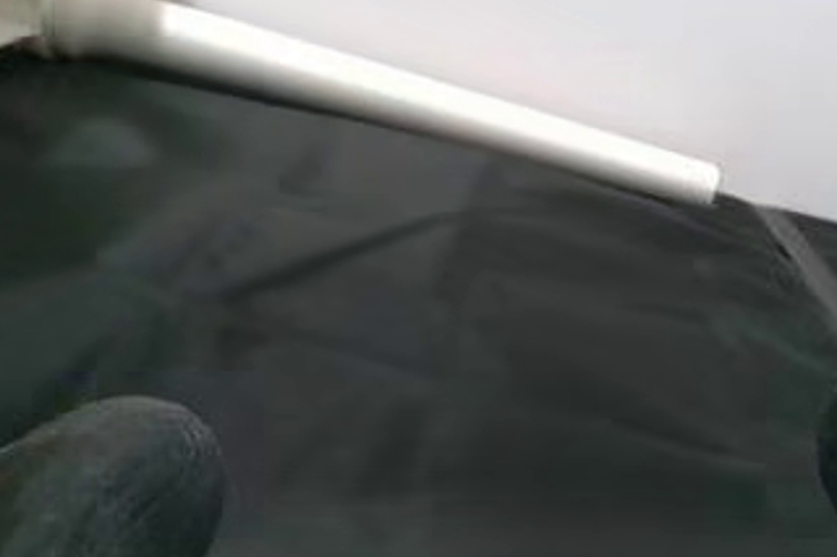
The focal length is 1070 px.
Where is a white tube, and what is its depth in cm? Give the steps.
Position in the image: (92, 16)
Opposite edges: (46, 2), (688, 203)
Size in the image = sqrt((688 - 46)**2 + (203 - 2)**2) = 673 px
Real size ~ 35.0 cm
Depth = focal length * real size / size in the image = 1070 * 35.0 / 673 = 55.6 cm
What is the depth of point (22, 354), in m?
0.28
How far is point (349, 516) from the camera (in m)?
0.24
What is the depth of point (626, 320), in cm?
39.6
